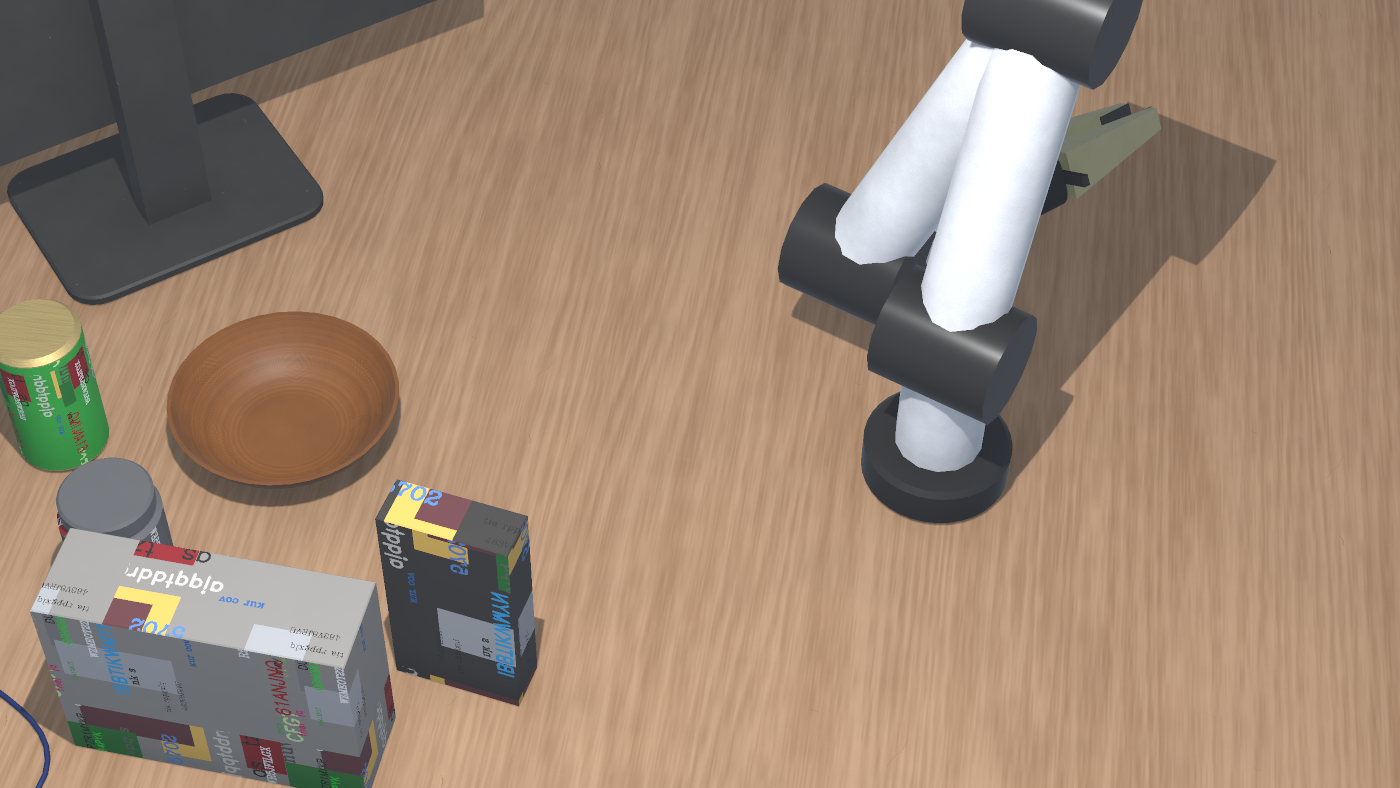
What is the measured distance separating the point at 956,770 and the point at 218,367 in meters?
0.630

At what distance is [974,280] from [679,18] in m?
0.597

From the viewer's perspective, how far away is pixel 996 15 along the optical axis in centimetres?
147.2

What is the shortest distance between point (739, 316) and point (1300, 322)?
44.2 centimetres

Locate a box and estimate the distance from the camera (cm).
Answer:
(217, 661), 144.1 cm

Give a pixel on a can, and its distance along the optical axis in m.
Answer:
(50, 385), 1.640 m

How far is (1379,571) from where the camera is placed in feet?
5.488

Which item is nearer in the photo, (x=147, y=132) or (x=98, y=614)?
(x=98, y=614)

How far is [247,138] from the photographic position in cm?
193.6

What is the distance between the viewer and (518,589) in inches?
59.13

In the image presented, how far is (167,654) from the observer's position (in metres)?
1.447

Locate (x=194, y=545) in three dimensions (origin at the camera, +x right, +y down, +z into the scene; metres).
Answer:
(-0.363, 0.109, 1.670)

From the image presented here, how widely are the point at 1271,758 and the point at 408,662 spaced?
58.8 centimetres

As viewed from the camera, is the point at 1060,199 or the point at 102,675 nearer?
the point at 102,675

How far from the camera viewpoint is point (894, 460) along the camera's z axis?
1.688 m

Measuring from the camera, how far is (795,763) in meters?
1.558

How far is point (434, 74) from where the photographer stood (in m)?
2.008

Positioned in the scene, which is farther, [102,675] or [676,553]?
[676,553]

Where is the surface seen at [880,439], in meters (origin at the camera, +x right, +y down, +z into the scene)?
(0.132, 0.033, 1.700)
